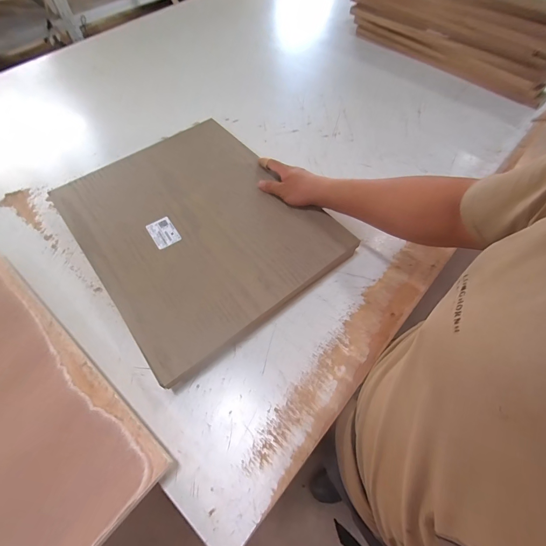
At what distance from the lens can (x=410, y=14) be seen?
2.556ft

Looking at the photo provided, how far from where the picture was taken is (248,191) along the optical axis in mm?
562

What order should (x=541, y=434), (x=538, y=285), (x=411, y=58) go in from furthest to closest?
(x=411, y=58)
(x=538, y=285)
(x=541, y=434)

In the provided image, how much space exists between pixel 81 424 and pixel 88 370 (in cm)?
6.4

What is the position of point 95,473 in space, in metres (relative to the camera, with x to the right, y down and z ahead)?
(-0.203, 0.228, 0.354)

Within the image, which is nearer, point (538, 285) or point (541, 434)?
point (541, 434)

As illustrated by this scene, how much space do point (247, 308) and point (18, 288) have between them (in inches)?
13.59

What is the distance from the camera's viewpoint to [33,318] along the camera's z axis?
0.44 m

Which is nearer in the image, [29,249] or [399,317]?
[399,317]

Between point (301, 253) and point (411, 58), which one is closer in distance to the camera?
point (301, 253)

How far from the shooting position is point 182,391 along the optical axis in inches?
16.69

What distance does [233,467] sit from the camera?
0.38 metres

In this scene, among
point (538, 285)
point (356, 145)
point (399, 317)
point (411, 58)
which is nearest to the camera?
point (538, 285)

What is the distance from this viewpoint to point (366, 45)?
2.956 feet

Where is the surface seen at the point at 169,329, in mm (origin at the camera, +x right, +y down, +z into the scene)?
(-143, 79, 432)

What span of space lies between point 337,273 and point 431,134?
0.43 metres

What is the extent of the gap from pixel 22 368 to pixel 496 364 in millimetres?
531

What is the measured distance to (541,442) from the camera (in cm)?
16.8

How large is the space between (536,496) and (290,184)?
46.7cm

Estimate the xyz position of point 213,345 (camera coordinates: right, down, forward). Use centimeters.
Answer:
(-8.1, 9.9, 42.4)

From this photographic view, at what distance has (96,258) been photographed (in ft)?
1.59

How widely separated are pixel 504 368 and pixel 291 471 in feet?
0.94

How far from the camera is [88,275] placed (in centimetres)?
51.3
